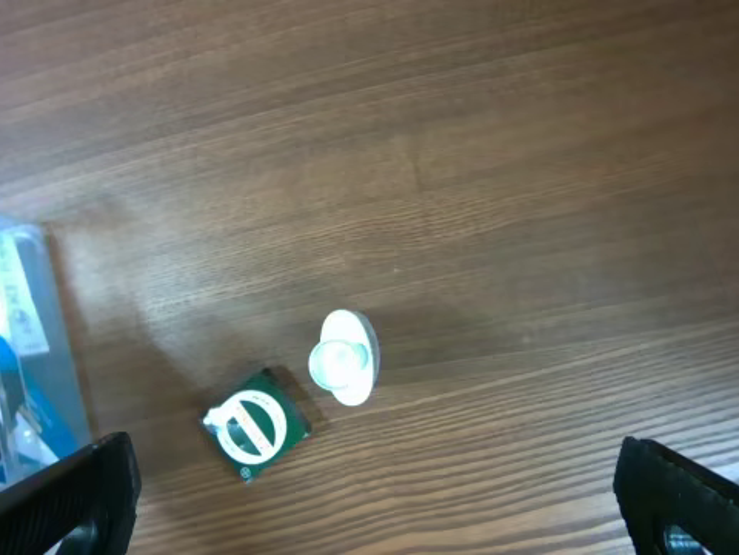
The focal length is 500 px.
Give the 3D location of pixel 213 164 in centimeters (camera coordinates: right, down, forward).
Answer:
(-13.5, -9.8, 43.8)

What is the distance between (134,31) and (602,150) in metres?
0.425

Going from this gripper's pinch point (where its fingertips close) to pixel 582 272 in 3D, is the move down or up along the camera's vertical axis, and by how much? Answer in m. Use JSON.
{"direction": "up", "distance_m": 0.039}

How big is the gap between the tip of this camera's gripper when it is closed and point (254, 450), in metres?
0.322

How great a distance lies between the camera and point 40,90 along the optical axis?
457mm

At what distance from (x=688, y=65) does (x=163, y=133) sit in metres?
0.454

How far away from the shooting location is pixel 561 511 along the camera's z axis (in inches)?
15.33

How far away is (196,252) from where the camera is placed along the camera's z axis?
43.3cm

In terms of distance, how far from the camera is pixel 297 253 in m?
0.425

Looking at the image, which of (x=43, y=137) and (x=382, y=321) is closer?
(x=382, y=321)

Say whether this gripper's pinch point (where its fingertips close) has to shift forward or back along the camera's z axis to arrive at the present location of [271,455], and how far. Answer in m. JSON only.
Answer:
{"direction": "forward", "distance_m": 0.291}

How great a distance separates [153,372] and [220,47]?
0.289m

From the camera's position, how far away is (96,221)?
1.453ft

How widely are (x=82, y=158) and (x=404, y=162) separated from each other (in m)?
0.284

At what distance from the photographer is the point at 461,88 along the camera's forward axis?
423 millimetres

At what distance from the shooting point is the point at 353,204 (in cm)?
42.4

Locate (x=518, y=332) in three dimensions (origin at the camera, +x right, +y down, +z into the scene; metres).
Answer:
(0.122, 0.045, 0.403)

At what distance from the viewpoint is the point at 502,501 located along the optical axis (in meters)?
0.394

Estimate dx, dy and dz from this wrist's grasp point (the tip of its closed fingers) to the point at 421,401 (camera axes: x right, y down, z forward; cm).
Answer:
(3.9, 6.6, 31.1)

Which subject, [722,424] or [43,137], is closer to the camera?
[722,424]

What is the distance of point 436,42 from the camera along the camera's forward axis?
428mm

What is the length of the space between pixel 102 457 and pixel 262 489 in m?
0.361

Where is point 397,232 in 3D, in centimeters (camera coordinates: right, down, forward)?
(2.4, -3.8, 41.8)

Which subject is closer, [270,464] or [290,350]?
[270,464]

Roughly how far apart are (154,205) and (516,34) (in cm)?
34.6
